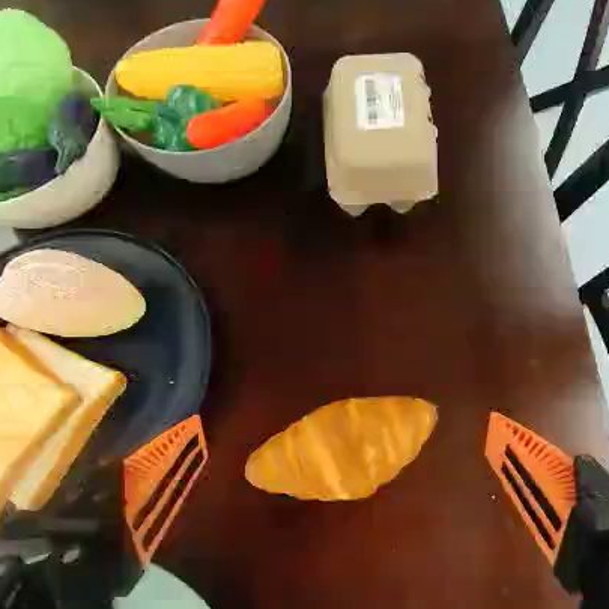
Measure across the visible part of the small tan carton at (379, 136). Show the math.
Actual span ≈ 13.2 cm
Endpoints: (375, 55), (384, 204)
Span in the image = √((384 − 375)² + (204 − 55)²) = 149 px
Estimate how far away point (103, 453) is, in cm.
27.1
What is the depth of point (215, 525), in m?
0.259
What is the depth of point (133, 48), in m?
0.312
